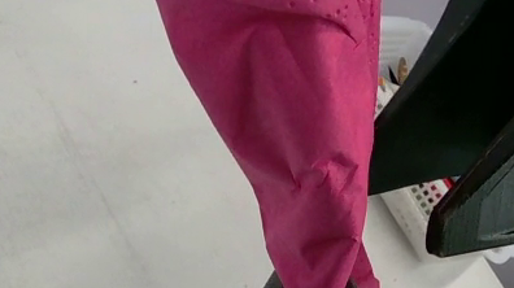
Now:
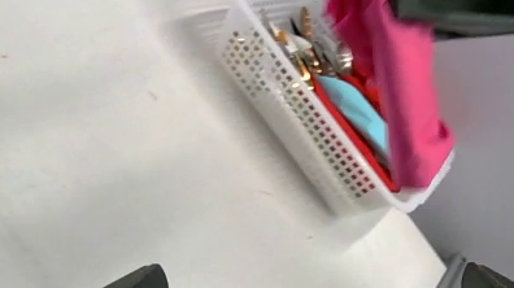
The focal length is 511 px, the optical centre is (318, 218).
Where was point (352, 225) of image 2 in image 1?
[436, 272]
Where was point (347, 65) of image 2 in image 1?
hidden
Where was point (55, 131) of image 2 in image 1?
[170, 151]
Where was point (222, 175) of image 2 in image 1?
hidden
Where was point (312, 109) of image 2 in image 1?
hidden
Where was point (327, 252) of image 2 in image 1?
out of view
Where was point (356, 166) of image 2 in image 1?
hidden
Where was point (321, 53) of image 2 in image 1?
hidden
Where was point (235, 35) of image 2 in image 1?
hidden
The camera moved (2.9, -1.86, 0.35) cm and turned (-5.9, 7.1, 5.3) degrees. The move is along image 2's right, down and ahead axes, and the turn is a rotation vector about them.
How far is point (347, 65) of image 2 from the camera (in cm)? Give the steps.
Same point in image 1: hidden, so can't triangulate
Estimated depth ≈ 72.7 cm
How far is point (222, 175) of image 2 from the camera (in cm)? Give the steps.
Same point in image 1: hidden, so can't triangulate
Estimated depth ≈ 57.1 cm
